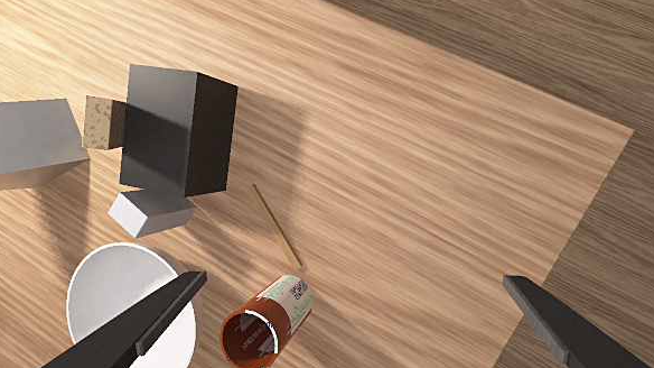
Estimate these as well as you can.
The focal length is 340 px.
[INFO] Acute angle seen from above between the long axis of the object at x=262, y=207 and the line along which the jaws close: 57 deg
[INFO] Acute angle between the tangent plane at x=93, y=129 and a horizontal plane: 35 deg
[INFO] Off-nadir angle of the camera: 18 deg
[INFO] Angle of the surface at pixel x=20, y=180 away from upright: 0 deg
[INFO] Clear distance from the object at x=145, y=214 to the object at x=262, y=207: 2.9 inches
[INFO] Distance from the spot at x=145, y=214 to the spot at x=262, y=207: 4.6 inches
